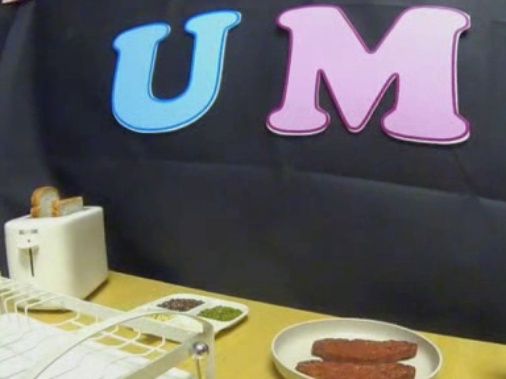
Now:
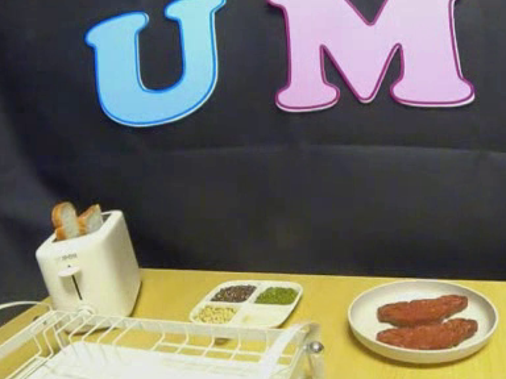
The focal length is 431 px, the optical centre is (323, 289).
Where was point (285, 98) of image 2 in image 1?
[276, 119]
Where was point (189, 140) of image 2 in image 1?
[182, 151]
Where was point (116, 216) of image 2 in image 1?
[94, 210]
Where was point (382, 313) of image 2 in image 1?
[317, 346]
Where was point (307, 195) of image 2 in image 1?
[281, 221]
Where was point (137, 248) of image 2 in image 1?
[112, 248]
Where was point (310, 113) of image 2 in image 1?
[297, 138]
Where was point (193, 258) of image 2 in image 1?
[165, 271]
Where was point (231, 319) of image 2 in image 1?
[156, 325]
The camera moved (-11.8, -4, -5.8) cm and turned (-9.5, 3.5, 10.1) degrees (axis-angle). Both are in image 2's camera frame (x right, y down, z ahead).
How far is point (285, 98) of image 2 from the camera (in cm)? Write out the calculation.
In image 1: (276, 119)
Lens distortion: too large to triangulate
Depth by eye ~ 66.1 cm
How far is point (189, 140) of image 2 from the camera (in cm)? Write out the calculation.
In image 1: (182, 151)
Lens distortion: too large to triangulate
Depth by eye ~ 71.9 cm
